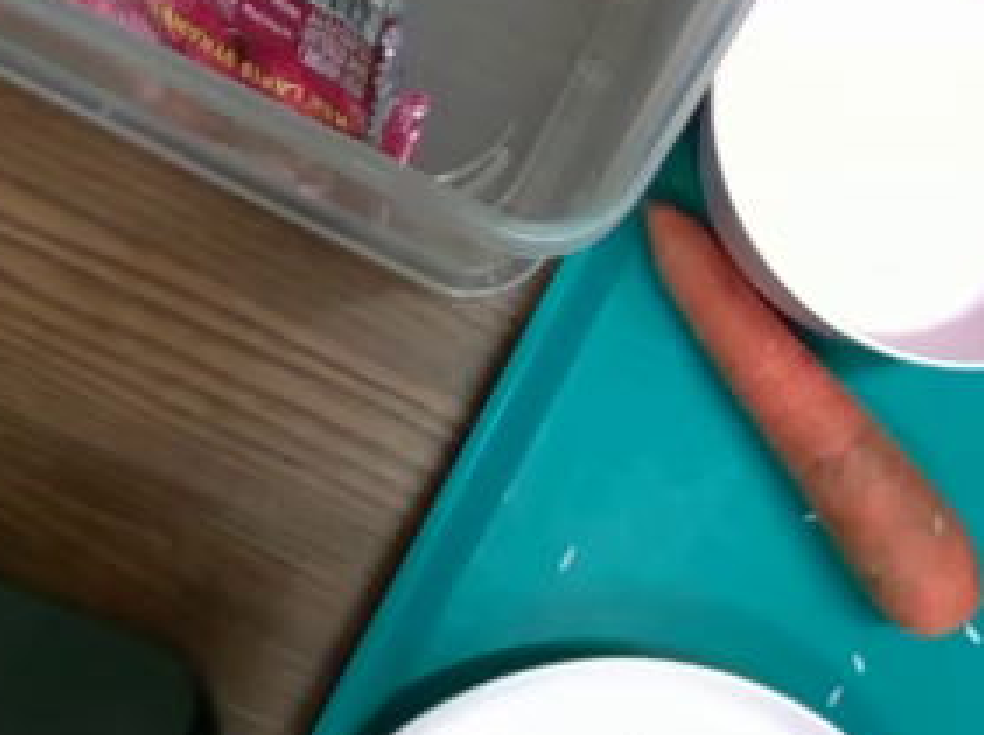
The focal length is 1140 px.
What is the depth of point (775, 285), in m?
0.262
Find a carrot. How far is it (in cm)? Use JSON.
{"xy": [891, 519], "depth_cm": 27.8}
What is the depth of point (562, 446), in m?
0.297
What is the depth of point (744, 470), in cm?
29.9
